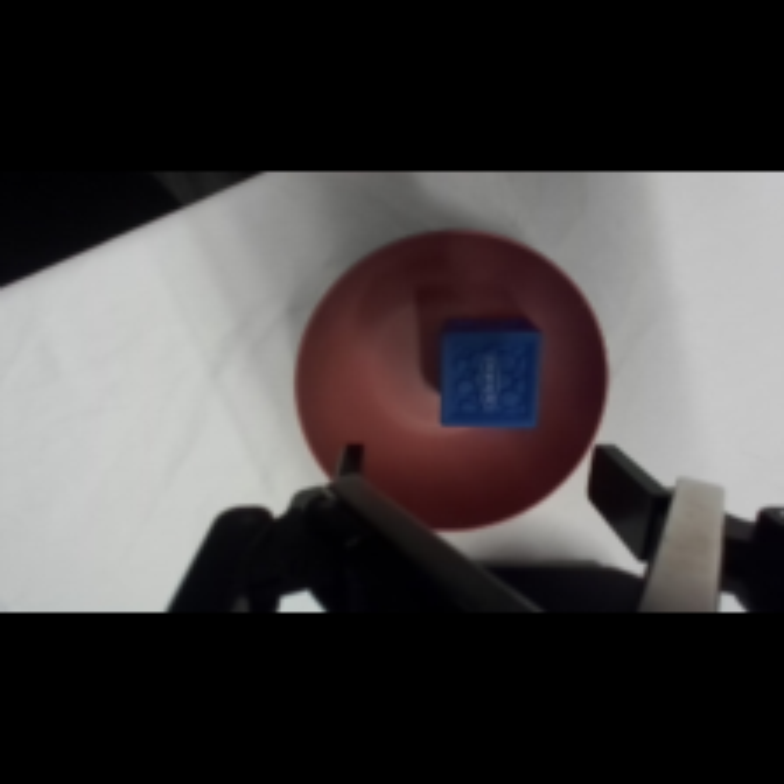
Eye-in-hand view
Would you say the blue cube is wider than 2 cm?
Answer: yep
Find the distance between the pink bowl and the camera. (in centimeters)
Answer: 27.9
